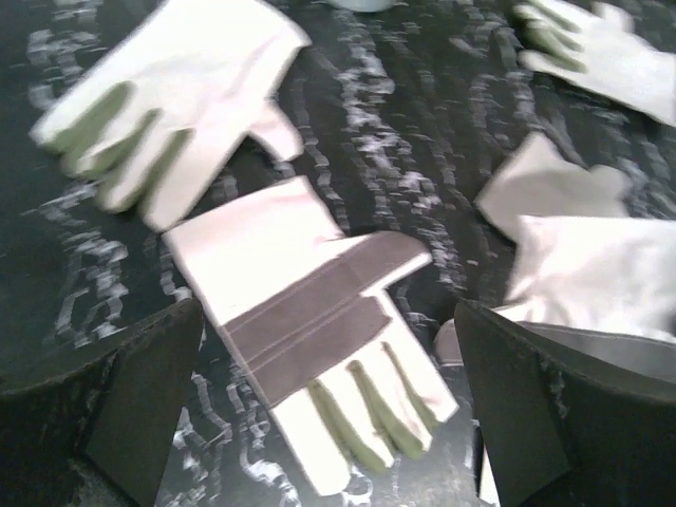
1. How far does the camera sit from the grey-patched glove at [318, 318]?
Around 34.6 centimetres.
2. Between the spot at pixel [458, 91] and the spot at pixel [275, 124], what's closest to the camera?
The spot at pixel [275, 124].
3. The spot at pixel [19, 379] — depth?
Around 7.7 centimetres.
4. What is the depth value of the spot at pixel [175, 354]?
Around 12.6 centimetres.
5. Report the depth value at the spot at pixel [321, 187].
Around 38.7 centimetres.
